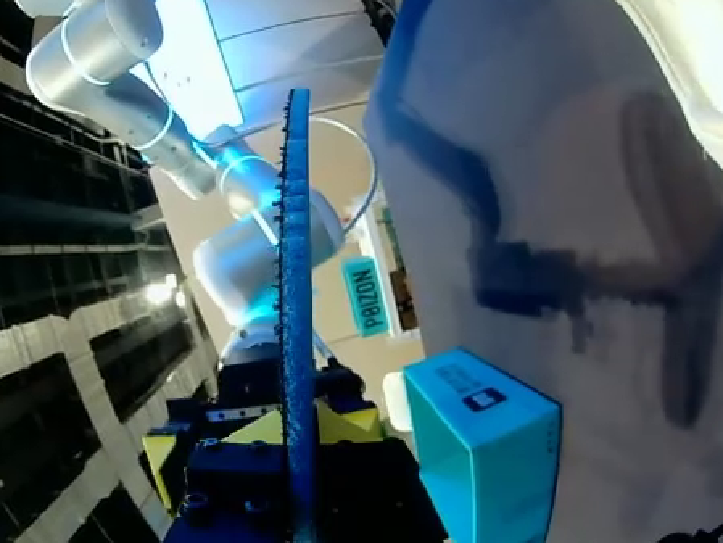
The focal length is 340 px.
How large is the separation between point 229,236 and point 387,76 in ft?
1.739

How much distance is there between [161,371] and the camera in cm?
483.7

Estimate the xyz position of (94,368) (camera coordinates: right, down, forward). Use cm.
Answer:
(-356.5, 133.7, 343.3)

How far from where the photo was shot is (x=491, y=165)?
42.5 cm

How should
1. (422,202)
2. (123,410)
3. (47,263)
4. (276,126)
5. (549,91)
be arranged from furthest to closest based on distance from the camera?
1. (123,410)
2. (47,263)
3. (276,126)
4. (422,202)
5. (549,91)

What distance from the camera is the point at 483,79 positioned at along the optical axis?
1.184 feet

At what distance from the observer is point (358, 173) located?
6.918ft

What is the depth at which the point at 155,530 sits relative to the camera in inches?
133.71

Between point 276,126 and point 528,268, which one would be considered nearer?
point 528,268

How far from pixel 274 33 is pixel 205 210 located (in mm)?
1392

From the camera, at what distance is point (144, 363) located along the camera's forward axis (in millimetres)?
4473

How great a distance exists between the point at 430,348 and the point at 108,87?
95.4cm

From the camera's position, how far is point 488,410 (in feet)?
1.407

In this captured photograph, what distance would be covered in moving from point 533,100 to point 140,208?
20.770ft

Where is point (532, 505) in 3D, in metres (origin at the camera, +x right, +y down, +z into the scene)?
(0.272, 0.335, 0.371)

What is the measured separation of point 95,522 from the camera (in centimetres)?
244.3

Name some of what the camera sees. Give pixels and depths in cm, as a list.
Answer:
- insole (297, 366): 7.9 cm
- teal box (483, 463): 35.2 cm

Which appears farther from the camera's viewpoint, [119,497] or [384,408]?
[119,497]
